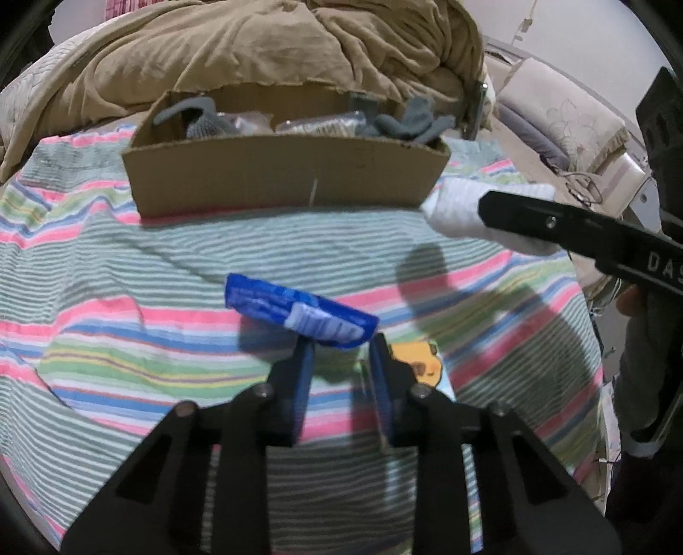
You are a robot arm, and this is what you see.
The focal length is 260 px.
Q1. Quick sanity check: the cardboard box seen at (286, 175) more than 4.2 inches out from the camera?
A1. yes

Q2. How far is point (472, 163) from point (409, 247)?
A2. ~11.5 inches

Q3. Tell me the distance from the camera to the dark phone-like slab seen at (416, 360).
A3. There isn't a dark phone-like slab in this view.

